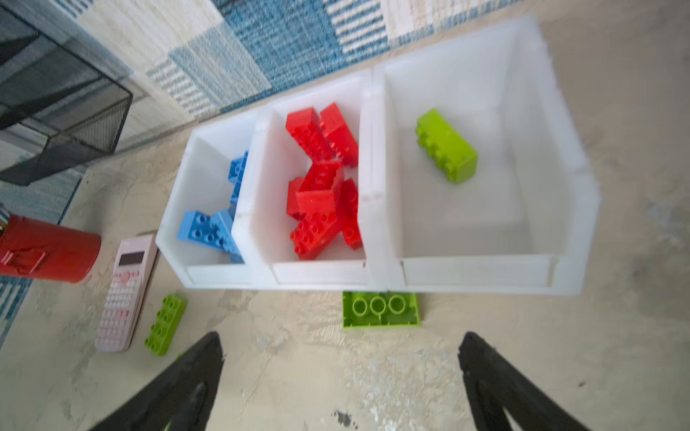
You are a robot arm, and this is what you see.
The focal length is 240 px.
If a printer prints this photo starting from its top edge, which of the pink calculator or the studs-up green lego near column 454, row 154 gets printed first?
the studs-up green lego
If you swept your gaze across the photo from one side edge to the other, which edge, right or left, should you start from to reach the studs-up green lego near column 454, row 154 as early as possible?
right
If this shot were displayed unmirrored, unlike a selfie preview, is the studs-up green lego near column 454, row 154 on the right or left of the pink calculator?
right
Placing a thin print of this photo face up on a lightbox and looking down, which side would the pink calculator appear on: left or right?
left
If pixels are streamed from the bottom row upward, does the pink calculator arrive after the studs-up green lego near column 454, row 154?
no
